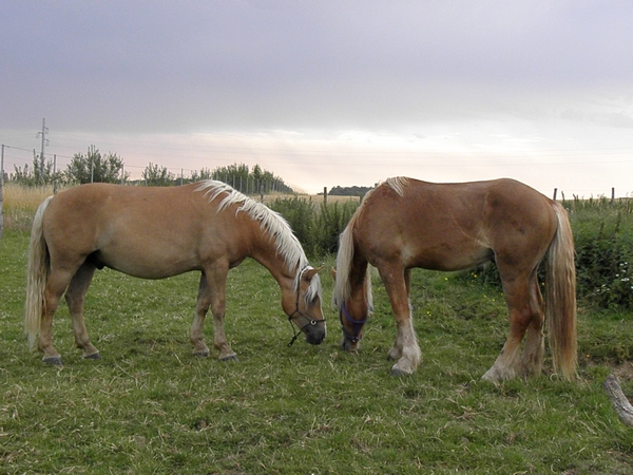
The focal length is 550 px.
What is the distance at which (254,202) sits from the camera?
6.46 m

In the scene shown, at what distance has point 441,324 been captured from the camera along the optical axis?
8.00 m

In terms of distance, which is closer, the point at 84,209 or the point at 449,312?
the point at 84,209

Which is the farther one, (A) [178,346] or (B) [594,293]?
(B) [594,293]

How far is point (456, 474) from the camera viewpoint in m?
3.42

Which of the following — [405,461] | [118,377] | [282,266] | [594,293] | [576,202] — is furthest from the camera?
[576,202]

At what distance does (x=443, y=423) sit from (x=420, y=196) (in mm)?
2523

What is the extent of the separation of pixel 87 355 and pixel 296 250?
261 cm

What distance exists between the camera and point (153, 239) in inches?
233

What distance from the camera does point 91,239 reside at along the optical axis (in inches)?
229

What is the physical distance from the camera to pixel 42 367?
5645mm

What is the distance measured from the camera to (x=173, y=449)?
3721mm

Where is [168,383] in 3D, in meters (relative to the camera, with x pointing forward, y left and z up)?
(5.00, 1.35, -1.33)

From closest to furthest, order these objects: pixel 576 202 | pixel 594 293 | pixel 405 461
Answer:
pixel 405 461 < pixel 594 293 < pixel 576 202

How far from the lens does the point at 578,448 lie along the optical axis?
12.5 feet

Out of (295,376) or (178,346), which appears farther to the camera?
(178,346)

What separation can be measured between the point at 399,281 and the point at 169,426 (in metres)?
2.83

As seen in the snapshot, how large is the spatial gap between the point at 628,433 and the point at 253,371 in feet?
10.8

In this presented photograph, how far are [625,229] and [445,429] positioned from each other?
6.59 metres

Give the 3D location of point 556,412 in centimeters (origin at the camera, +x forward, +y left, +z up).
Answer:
(445, -195, -142)

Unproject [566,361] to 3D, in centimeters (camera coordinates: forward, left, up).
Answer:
(529, -241, -120)

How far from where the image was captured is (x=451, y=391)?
4992mm

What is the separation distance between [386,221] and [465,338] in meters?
2.53
